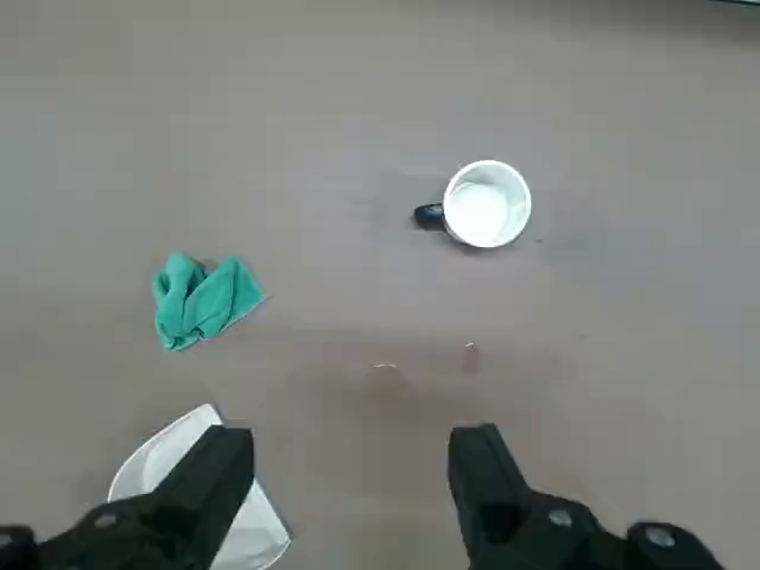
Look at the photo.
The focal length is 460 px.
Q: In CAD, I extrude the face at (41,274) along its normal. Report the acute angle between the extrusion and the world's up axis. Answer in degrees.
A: 0
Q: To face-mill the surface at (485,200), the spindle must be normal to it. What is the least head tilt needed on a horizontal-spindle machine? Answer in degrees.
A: 88
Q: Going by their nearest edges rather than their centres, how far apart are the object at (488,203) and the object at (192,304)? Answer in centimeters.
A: 21.7
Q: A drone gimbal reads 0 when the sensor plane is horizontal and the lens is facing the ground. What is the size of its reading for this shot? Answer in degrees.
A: 5
